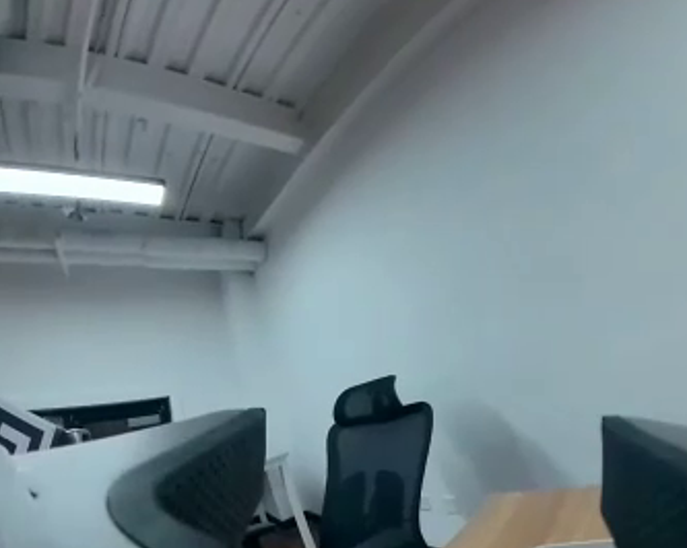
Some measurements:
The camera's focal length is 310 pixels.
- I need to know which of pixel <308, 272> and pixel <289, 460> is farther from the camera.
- Pixel <289, 460>
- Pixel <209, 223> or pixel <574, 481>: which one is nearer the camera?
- Pixel <574, 481>
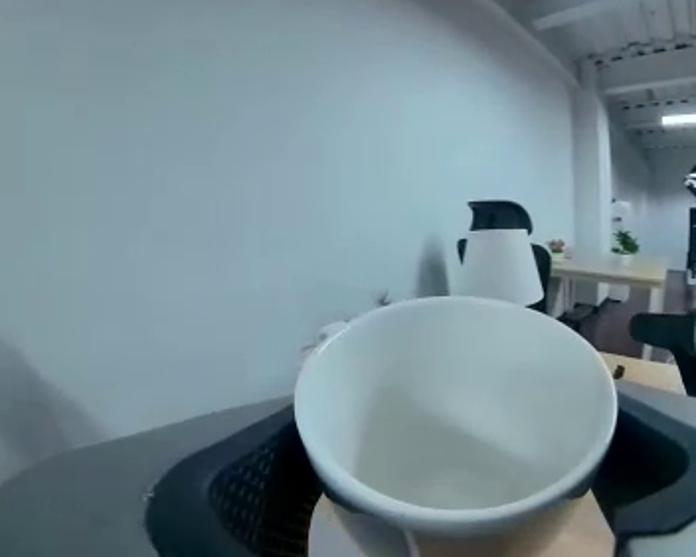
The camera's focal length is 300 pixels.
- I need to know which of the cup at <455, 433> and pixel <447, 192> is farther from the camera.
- Pixel <447, 192>
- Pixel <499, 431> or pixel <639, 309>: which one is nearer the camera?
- Pixel <499, 431>
